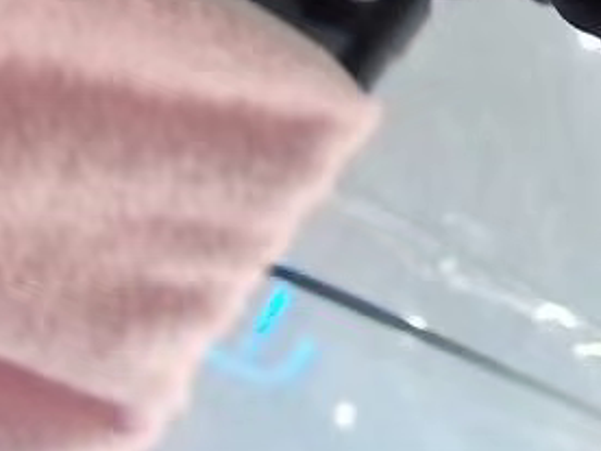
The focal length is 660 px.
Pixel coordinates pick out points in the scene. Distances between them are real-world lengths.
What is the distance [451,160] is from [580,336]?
14.9 centimetres

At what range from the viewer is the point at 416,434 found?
13.36 inches

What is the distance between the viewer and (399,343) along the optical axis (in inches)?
12.19

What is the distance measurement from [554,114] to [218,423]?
19.5 centimetres

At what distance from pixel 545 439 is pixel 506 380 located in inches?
2.33

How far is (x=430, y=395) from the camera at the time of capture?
33.2cm

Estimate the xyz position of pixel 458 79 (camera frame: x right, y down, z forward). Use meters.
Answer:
(0.065, -0.059, 0.259)

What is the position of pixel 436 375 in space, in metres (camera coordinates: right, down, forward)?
(0.067, 0.073, 0.328)

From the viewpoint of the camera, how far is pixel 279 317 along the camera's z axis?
0.28 meters

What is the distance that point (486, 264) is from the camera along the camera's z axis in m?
0.31

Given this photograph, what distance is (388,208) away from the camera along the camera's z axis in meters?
0.27

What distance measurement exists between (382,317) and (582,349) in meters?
0.14

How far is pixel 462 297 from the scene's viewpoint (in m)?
0.31

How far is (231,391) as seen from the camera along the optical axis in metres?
0.28

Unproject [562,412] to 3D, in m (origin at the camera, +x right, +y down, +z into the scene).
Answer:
(0.150, 0.107, 0.375)

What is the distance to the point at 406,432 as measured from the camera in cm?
33.6
